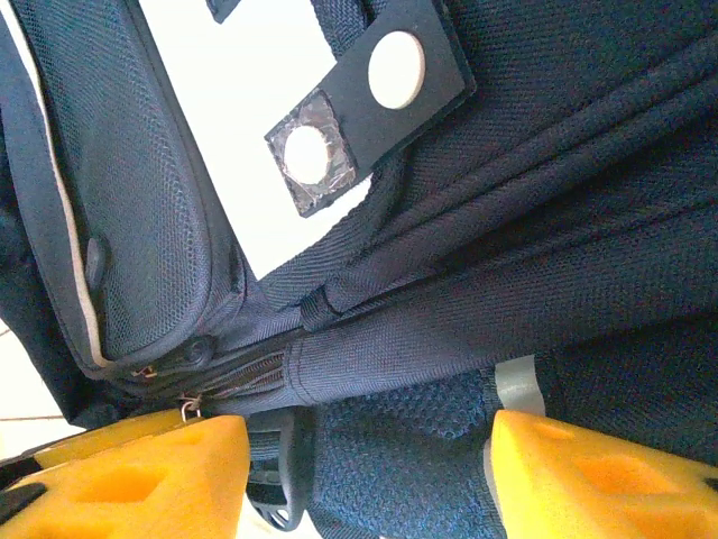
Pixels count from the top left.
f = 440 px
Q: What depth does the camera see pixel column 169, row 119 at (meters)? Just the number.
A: 0.144
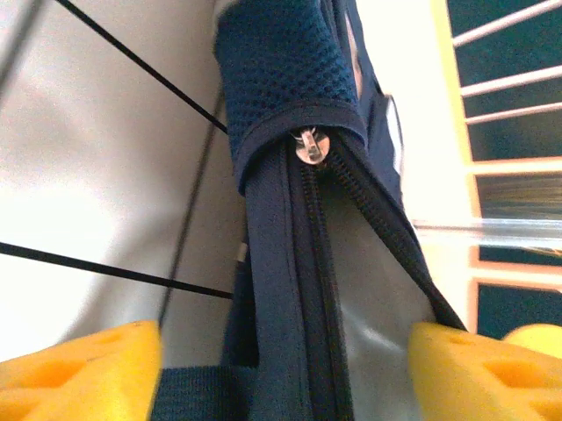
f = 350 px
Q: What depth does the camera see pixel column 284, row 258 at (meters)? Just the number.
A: 0.092
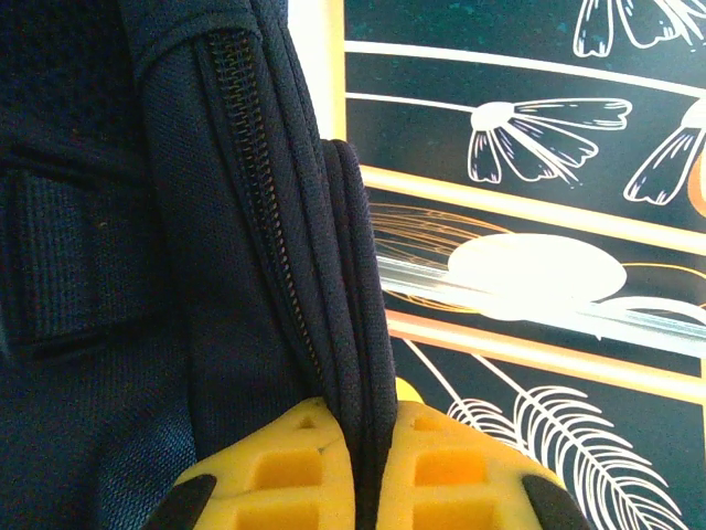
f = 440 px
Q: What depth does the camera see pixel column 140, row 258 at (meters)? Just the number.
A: 0.105
